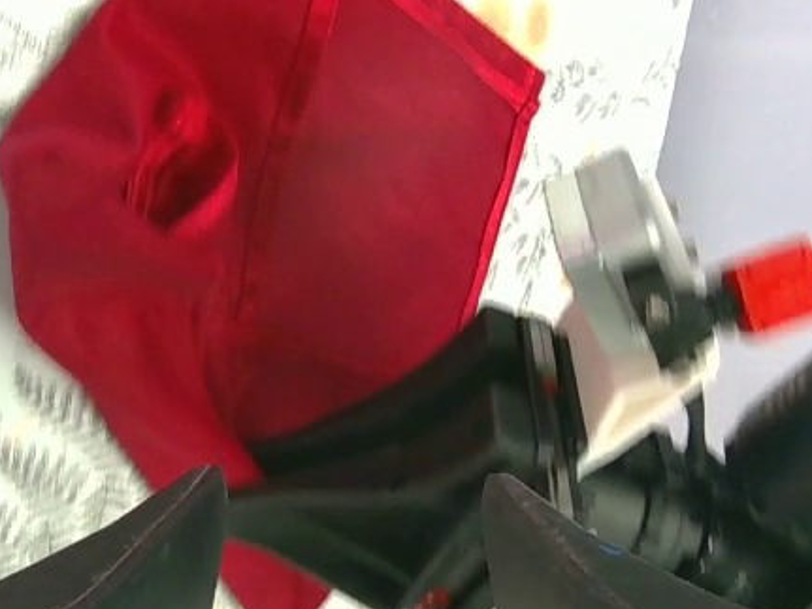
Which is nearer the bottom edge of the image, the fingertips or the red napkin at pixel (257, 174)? the fingertips
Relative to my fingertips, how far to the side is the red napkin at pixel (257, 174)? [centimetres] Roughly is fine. 3 cm left
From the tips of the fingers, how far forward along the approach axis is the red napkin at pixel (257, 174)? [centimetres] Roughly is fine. 13 cm
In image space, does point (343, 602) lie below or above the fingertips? below
